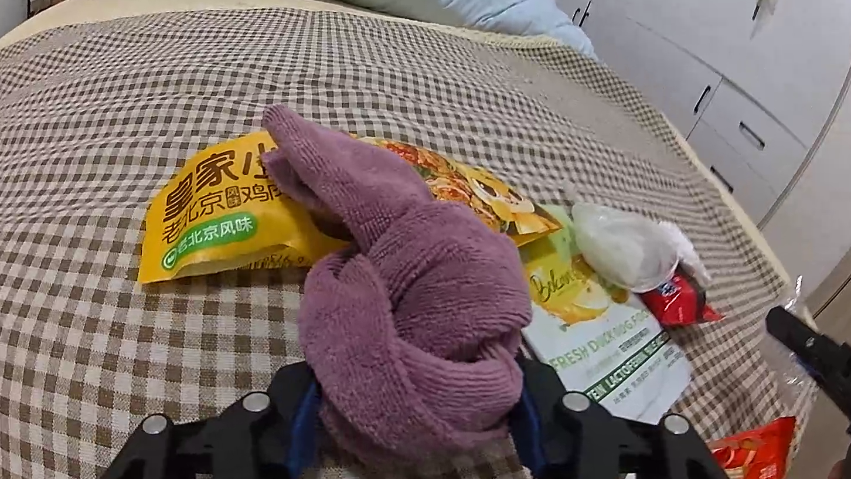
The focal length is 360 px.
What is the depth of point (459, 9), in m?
0.645
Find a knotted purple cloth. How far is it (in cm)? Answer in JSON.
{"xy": [409, 320], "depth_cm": 9.0}
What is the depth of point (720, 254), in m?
0.325
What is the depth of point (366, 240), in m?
0.106
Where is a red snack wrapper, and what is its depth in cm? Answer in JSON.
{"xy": [676, 302], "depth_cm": 19.6}
